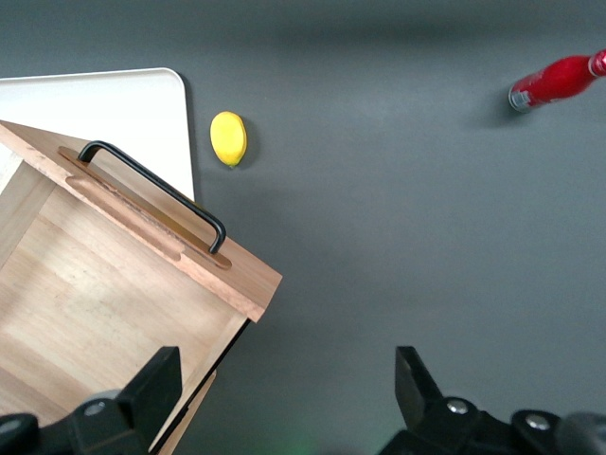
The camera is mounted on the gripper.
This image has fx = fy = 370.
- camera distance: the spot at (x=211, y=118) less than the drawer at (x=95, y=303)?
1. No
2. Yes
- 1
- camera distance: the spot at (x=129, y=253) less than the spot at (x=178, y=26)?
1. Yes
2. No
- 1
- What distance is the spot at (x=335, y=178) from the camera at?
1. 110.5 centimetres
2. 62.1 centimetres
- 2
